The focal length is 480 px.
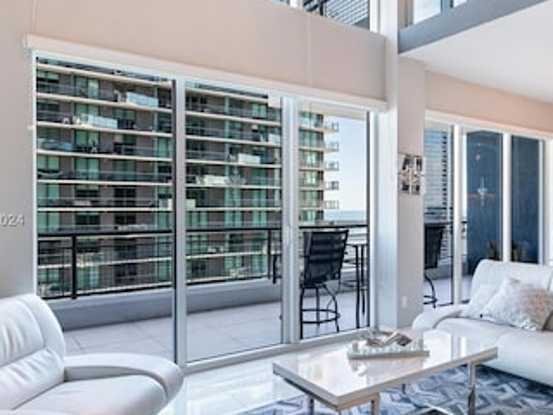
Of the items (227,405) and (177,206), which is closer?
(227,405)

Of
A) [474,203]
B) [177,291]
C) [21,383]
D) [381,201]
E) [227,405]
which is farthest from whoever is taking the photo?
[474,203]

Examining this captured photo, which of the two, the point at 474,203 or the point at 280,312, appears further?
the point at 474,203

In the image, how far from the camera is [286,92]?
425 cm

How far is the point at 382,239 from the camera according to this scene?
4787 mm

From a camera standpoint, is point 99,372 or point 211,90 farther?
point 211,90

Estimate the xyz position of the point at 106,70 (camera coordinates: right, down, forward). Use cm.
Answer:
(-120, -100, 379)

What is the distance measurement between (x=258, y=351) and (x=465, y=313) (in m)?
1.80

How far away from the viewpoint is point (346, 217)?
4834 millimetres

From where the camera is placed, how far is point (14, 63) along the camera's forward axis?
10.8 ft

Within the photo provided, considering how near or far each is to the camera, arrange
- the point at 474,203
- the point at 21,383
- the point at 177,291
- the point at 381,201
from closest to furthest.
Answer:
the point at 21,383 < the point at 177,291 < the point at 381,201 < the point at 474,203

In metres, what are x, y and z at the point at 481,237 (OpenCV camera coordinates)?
(2.72, 0.40, 5.96)

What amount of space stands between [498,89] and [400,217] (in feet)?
7.88

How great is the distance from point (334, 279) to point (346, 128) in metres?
1.53

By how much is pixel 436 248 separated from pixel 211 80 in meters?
3.04

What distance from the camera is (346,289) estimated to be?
16.4ft

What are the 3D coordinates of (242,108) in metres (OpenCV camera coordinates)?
(-0.25, -0.85, 4.27)

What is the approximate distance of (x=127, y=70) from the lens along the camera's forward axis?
3.63 m

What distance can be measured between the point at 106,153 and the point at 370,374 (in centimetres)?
260

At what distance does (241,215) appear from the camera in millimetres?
4310

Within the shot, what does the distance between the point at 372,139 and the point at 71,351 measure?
11.1 ft

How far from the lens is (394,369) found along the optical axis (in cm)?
249

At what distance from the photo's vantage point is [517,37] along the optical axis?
13.1 feet
